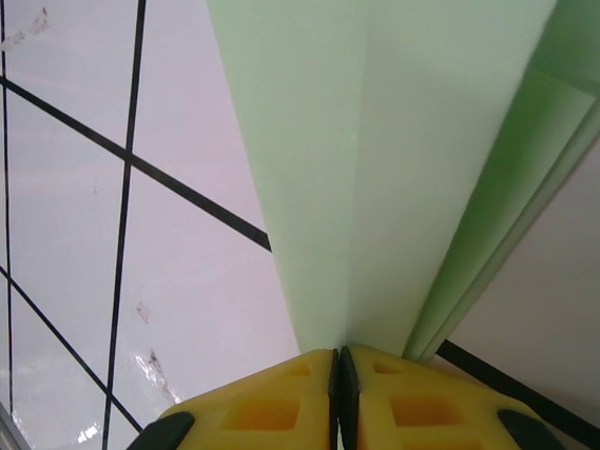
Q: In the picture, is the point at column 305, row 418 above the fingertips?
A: no
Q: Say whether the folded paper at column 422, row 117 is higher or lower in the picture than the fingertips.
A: higher
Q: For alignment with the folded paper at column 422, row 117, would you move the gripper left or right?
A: right
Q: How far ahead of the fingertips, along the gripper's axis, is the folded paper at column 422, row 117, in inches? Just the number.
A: 0.2
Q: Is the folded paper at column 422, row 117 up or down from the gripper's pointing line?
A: up
